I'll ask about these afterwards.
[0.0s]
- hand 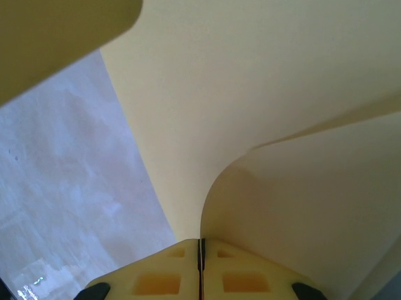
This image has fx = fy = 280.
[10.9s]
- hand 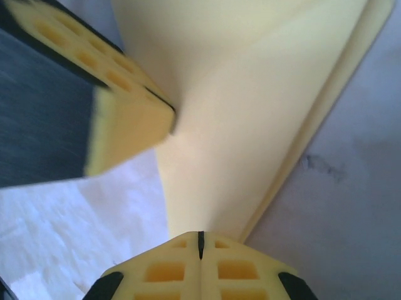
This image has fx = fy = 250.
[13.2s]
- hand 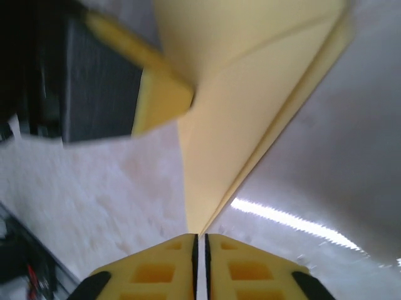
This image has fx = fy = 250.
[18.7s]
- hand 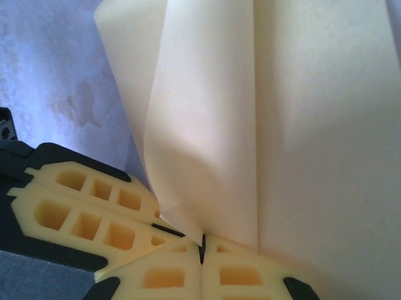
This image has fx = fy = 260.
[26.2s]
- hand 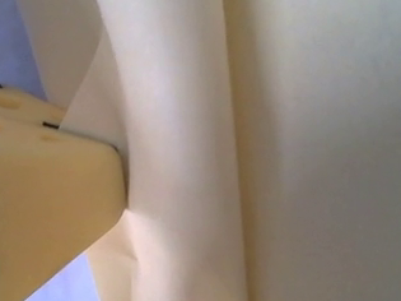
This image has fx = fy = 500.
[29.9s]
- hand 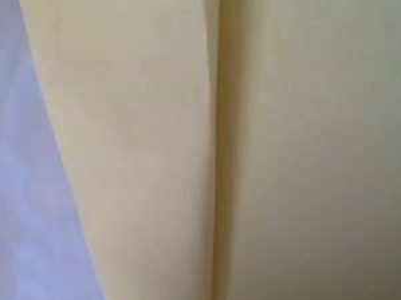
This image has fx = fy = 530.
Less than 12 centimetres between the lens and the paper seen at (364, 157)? yes
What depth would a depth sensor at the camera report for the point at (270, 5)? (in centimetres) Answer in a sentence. The camera sees the point at (270, 5) at a depth of 7.1 centimetres.
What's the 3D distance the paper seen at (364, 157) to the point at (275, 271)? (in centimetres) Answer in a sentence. Measured point to point, the paper seen at (364, 157) and the point at (275, 271) are 2.0 centimetres apart.
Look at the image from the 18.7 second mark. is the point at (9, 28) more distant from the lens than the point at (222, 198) yes
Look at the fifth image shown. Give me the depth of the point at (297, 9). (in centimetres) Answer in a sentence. From where the picture was taken, the point at (297, 9) is about 7.1 centimetres away.
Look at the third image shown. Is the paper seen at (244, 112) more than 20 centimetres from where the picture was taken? no
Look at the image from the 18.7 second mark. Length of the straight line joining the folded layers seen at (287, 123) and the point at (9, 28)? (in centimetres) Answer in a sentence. The real-world distance between the folded layers seen at (287, 123) and the point at (9, 28) is approximately 26.9 centimetres.
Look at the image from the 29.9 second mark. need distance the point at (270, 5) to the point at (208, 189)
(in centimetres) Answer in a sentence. The 3D distance between the point at (270, 5) and the point at (208, 189) comes to 2.6 centimetres.
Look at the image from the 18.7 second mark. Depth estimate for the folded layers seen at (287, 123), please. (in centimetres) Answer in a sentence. Measured from the camera, the folded layers seen at (287, 123) is 7.0 centimetres away.
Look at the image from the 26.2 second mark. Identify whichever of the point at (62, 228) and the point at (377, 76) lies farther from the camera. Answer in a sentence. Out of the point at (62, 228) and the point at (377, 76), the one further from the camera is the point at (62, 228).
